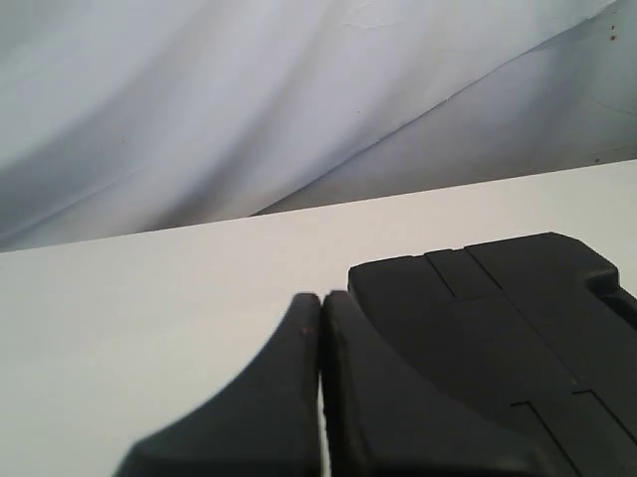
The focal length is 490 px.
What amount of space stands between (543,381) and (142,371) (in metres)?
0.33

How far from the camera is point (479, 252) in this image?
43.6 centimetres

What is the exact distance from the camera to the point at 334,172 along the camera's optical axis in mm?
984

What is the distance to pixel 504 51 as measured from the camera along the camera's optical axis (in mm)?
908

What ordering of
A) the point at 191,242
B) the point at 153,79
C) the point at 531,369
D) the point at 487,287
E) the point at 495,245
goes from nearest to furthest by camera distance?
1. the point at 531,369
2. the point at 487,287
3. the point at 495,245
4. the point at 191,242
5. the point at 153,79

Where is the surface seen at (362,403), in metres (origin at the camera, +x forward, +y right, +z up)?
(0.069, 0.006, -0.026)

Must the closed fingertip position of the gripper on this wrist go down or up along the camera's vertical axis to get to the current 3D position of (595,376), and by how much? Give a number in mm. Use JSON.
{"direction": "down", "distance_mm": 62}

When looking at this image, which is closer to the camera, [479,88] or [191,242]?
[191,242]

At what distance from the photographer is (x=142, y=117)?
89.2 centimetres

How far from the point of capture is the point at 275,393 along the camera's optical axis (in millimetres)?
72

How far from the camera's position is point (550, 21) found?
35.07 inches

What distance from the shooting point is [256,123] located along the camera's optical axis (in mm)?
920

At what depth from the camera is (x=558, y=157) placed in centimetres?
100.9

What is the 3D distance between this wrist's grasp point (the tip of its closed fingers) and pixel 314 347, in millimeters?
31

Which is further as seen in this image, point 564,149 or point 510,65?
point 564,149

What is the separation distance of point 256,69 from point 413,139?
0.33 metres

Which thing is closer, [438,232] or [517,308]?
[517,308]

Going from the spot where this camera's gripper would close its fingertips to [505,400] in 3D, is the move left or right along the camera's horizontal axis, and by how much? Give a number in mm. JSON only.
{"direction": "right", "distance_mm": 106}

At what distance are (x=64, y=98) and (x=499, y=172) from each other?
33.03 inches

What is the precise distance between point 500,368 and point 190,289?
36.5cm

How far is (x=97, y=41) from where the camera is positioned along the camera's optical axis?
83.2cm

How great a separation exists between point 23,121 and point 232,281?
57.0 cm

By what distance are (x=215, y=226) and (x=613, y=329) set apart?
52.1 centimetres

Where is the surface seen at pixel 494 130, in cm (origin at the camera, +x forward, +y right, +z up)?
(97.6, 35.1, 17.0)

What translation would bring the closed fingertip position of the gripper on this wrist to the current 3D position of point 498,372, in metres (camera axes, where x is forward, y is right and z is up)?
(0.183, 0.109, -0.064)

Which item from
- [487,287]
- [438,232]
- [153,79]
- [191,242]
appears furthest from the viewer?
[153,79]

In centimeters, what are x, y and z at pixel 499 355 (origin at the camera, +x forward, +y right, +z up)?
(31.5, 11.6, -8.9)
